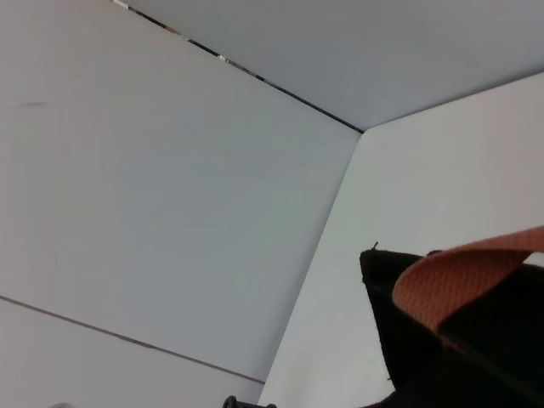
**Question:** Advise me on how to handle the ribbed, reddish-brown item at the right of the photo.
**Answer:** Grip it gently, without pulling hard.

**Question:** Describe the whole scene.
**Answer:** The view is tilted and mostly filled with plain, pale grey and white surfaces that meet along dark seams. At the lower right there is a dark, black object with a ribbed, reddish-brown item lying over or against it. A small dark shape also pokes in at the bottom edge.

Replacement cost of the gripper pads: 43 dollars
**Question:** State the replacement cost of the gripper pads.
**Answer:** 43 dollars

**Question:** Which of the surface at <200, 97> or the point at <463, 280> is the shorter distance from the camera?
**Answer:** Going with the point at <463, 280>.

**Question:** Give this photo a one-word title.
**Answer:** Tilted

